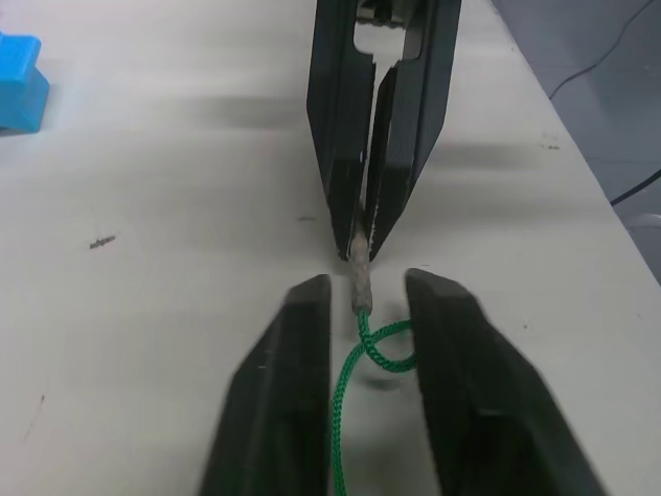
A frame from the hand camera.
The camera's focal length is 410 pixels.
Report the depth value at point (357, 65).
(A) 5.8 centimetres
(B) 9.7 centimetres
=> B
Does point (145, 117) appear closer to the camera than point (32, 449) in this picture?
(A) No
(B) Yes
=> A
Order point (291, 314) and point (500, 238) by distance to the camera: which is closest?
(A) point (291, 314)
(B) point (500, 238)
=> A
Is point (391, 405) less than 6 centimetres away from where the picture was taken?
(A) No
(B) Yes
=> A
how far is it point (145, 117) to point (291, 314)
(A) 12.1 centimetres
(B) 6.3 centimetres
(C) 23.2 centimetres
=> A
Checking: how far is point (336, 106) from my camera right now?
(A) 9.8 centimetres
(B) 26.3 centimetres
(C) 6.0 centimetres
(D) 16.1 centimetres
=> A
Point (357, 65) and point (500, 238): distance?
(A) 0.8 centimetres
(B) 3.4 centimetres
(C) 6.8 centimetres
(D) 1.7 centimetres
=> C
